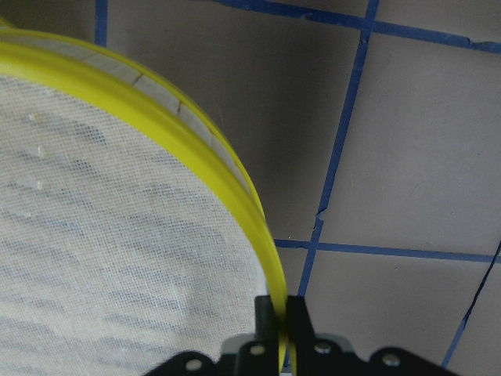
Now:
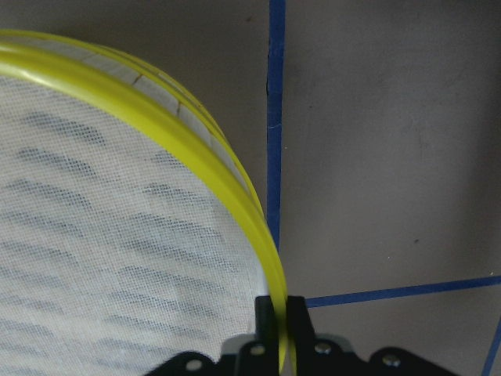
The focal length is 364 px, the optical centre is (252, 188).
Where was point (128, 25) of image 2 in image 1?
out of view
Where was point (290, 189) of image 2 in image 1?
hidden
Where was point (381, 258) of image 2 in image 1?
hidden
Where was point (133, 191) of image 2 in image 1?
moved
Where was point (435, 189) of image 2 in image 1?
hidden
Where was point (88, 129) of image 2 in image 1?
moved
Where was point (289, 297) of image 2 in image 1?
on the gripper
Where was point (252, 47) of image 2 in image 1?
[81, 20]
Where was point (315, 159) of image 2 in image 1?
hidden
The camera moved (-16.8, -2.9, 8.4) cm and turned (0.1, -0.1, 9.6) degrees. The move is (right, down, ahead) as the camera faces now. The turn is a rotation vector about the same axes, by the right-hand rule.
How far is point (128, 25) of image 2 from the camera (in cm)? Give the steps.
In image 1: out of view, so can't triangulate
Estimated depth ≈ 21.3 cm
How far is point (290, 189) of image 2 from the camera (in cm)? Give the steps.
In image 1: hidden, so can't triangulate
Estimated depth ≈ 27.0 cm
